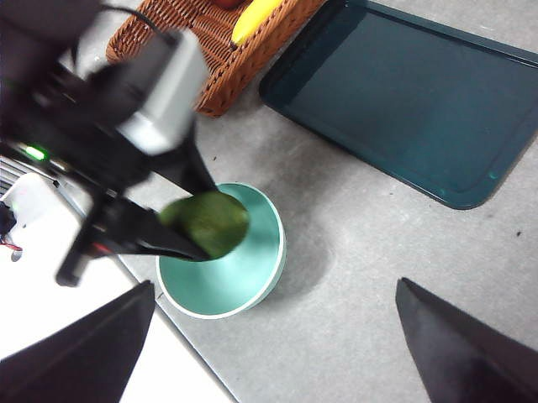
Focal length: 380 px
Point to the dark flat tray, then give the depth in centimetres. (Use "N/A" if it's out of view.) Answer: x=403, y=101, 37cm
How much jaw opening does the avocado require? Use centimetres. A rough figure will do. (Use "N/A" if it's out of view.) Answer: 6
